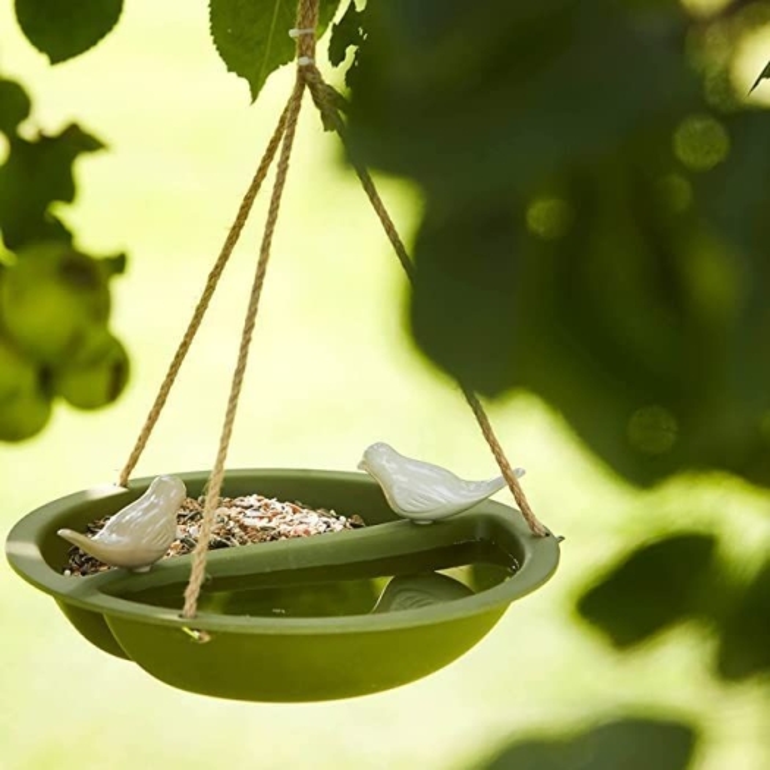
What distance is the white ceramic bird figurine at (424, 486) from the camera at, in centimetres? The camera is 123.5 centimetres from the white ceramic bird figurine at (424, 486).
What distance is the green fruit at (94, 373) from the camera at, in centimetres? The camera is 144.7 centimetres from the green fruit at (94, 373).
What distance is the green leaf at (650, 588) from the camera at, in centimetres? The camera is 105.0 centimetres from the green leaf at (650, 588).
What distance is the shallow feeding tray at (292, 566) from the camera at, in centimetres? The camera is 115.5 centimetres from the shallow feeding tray at (292, 566).
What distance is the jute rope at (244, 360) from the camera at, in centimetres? The camera is 109.8 centimetres from the jute rope at (244, 360).
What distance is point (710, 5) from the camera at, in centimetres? The camera is 96.6 centimetres from point (710, 5).
